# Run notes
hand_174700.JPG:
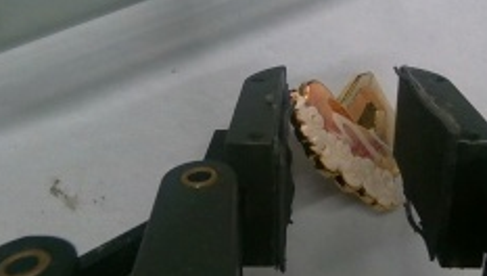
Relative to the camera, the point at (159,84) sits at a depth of four inches.
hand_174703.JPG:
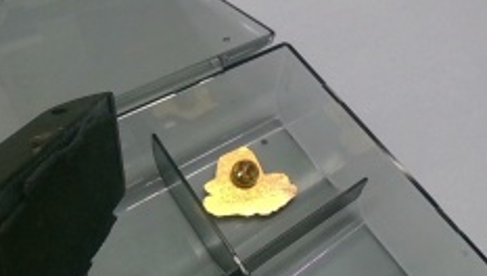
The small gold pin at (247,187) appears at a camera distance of eight inches.
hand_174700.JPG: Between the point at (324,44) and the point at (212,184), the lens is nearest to the point at (212,184).
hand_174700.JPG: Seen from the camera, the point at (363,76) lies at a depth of four inches.
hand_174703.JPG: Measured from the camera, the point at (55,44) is nine inches away.
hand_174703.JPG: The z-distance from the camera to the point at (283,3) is ten inches.
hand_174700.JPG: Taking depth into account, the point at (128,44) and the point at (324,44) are two inches apart.
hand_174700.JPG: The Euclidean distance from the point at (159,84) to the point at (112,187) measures one inch.
